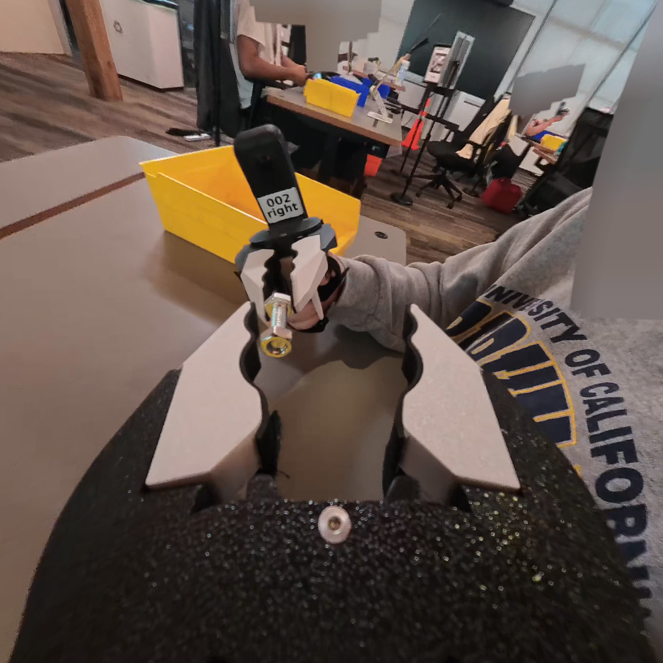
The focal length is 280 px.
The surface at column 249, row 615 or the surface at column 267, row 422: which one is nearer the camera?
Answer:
The surface at column 249, row 615.
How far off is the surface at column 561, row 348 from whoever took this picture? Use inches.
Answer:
9.5 inches.
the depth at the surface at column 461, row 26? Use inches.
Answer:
154.2 inches.
